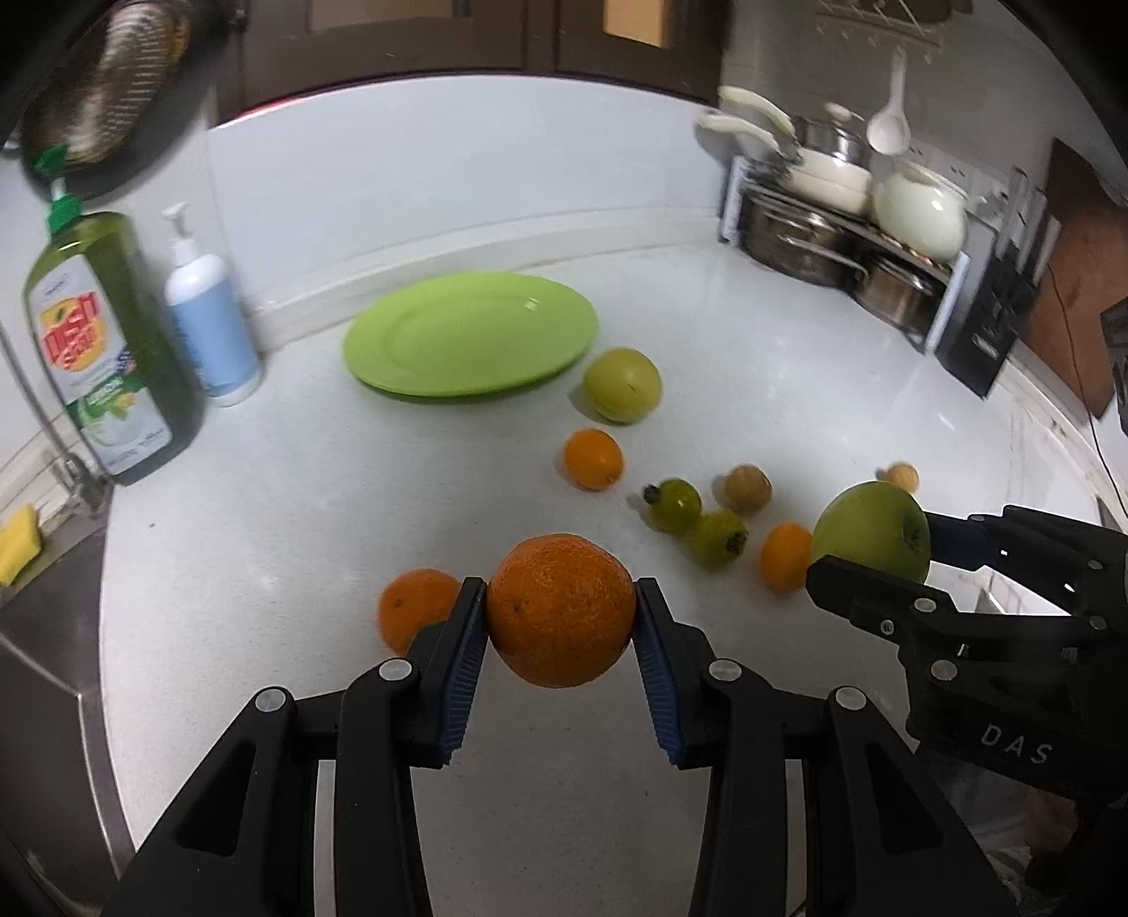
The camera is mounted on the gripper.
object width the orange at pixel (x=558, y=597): 3.8 cm
